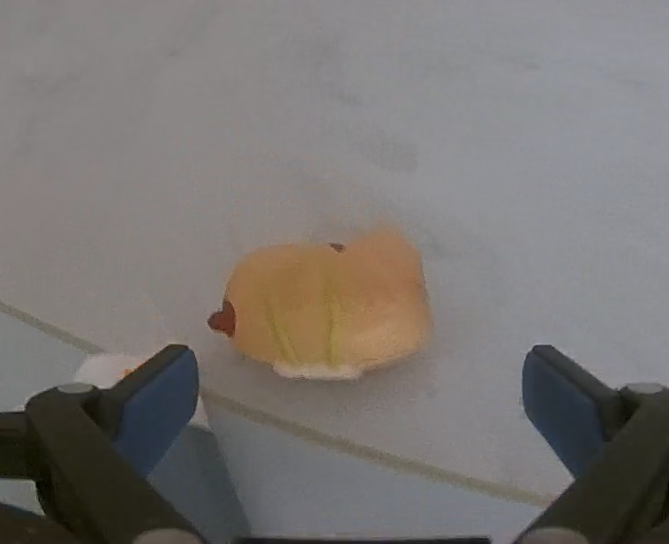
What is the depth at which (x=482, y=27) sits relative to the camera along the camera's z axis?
33.6 centimetres

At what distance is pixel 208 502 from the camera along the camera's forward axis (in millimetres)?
203

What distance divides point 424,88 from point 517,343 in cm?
14.2

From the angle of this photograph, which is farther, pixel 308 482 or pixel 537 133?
pixel 537 133

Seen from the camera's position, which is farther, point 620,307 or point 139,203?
point 139,203

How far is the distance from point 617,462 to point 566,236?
203 millimetres

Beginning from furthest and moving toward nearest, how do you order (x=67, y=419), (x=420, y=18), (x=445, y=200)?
(x=420, y=18) > (x=445, y=200) > (x=67, y=419)

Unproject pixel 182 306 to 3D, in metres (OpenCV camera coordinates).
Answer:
(-0.065, 0.015, 0.275)

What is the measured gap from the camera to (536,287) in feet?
0.840

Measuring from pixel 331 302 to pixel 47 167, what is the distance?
20.3 centimetres

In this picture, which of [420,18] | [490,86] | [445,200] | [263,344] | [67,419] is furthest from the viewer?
[420,18]

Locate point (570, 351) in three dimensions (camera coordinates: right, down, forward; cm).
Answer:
(9.0, 3.2, 24.0)

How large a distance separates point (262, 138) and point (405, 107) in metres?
0.072

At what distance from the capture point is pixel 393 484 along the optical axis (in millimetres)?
226

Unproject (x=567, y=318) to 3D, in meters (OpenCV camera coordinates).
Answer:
(0.091, 0.019, 0.247)

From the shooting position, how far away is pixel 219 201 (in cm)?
30.1

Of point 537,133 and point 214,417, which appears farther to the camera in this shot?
point 537,133

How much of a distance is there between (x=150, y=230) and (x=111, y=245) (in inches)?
0.81

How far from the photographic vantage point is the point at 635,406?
0.095 m

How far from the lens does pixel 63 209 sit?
313 millimetres

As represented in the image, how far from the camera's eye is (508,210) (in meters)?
0.276

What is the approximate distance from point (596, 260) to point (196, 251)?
17.3cm

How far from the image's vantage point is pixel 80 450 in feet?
0.262
